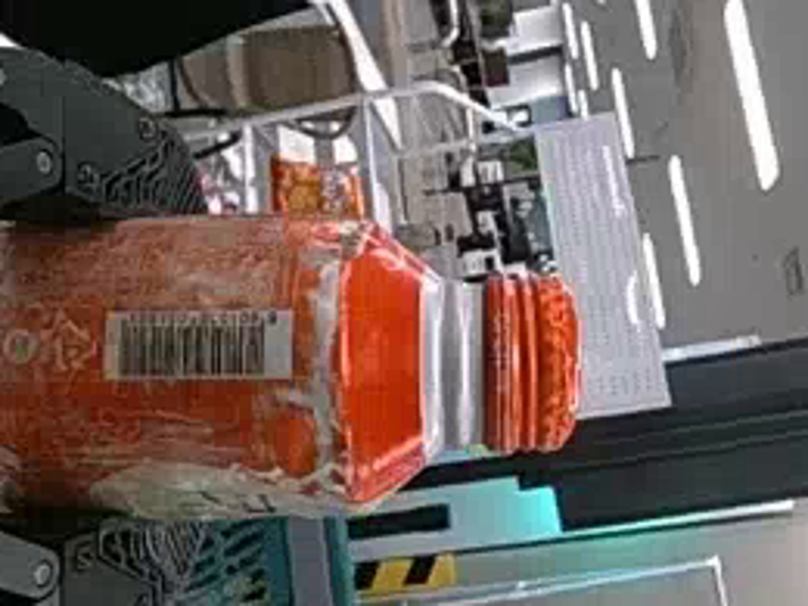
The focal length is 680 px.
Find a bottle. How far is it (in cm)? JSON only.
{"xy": [191, 368], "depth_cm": 12.6}
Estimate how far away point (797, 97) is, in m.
3.615
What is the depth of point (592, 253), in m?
1.512
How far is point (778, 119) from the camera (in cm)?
388.7
